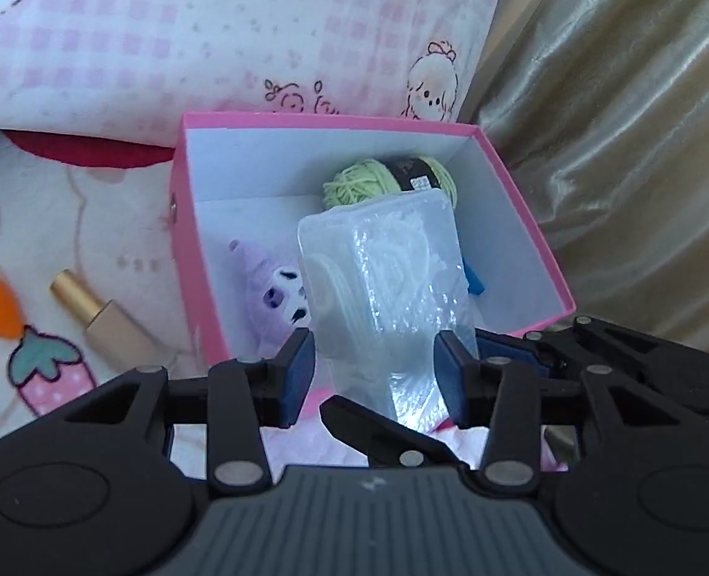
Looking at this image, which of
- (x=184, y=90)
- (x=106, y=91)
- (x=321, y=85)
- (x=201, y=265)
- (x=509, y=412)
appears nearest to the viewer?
(x=509, y=412)

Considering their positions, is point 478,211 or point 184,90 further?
point 478,211

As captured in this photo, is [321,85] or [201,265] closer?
[201,265]

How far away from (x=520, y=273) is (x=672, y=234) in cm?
31.6

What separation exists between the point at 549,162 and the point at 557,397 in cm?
62.3

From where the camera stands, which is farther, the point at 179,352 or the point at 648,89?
the point at 648,89

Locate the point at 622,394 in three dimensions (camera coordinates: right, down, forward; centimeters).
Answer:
(5.6, 2.4, 8.3)

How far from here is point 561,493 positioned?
5.7cm

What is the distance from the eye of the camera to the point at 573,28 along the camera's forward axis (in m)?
0.51

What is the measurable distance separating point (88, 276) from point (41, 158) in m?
0.12

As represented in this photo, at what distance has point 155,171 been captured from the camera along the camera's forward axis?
368 millimetres

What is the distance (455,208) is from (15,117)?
405 mm

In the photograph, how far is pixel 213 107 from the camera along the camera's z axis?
0.36 meters

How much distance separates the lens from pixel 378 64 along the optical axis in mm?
414

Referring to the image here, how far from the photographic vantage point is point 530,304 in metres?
0.39

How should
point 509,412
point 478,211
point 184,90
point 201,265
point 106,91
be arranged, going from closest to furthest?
point 509,412 < point 201,265 < point 106,91 < point 184,90 < point 478,211

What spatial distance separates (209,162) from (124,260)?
0.10 m

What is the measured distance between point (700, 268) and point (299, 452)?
558mm

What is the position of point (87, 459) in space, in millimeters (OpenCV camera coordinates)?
(-43, 29, 62)

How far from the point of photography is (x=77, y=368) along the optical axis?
28.4 cm

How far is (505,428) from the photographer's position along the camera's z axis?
0.07 metres

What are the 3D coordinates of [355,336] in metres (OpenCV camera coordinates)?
(0.000, 0.015, 0.147)

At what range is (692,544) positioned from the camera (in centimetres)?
4.1
